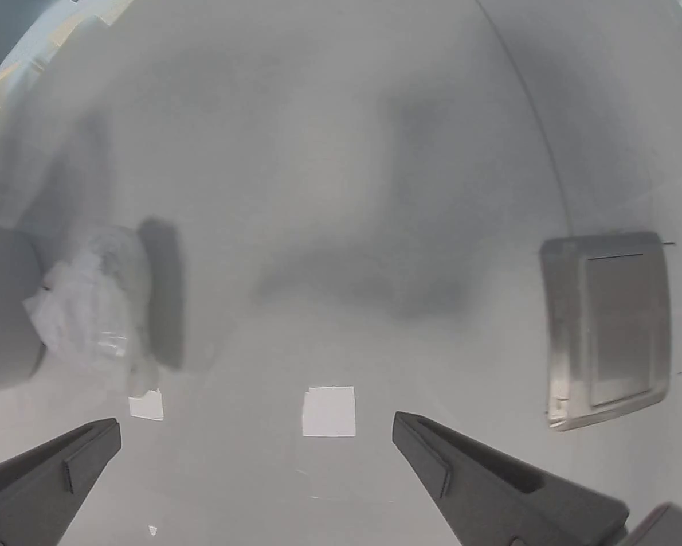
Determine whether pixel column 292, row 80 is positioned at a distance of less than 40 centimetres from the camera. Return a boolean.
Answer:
true
